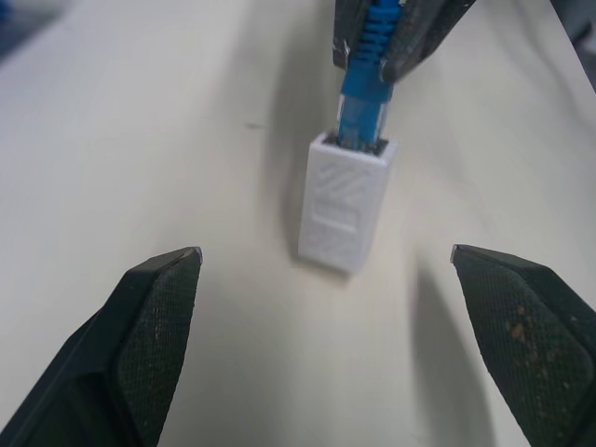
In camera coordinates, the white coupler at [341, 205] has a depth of 10.4 centimetres.
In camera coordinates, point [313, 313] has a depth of 11.2 centimetres.
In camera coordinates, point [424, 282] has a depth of 11.9 centimetres.
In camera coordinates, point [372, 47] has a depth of 8.8 centimetres.
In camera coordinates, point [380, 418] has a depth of 9.6 centimetres.
